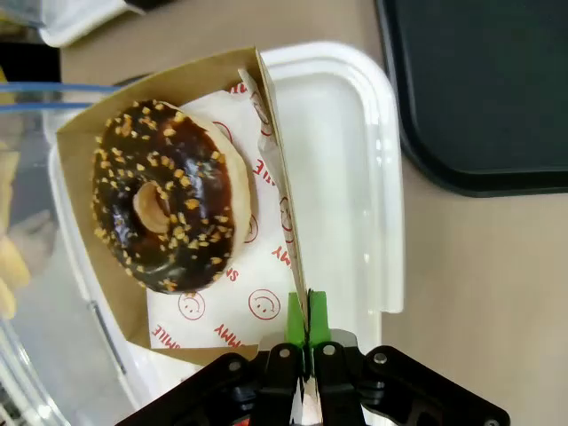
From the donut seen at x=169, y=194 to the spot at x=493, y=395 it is 0.33m.
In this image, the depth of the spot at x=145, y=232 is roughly 0.14m.
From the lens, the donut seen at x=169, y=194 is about 0.12m away.
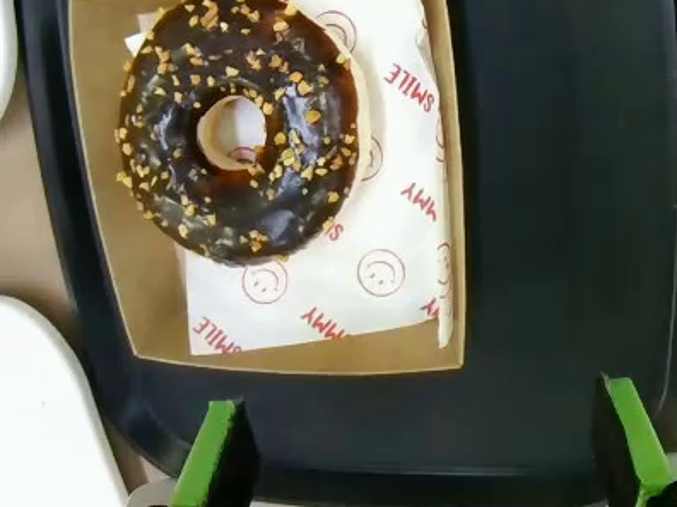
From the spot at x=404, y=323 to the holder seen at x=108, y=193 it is 0.12m.
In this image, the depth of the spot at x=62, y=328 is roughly 0.29m.
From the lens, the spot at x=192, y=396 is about 0.28m away.
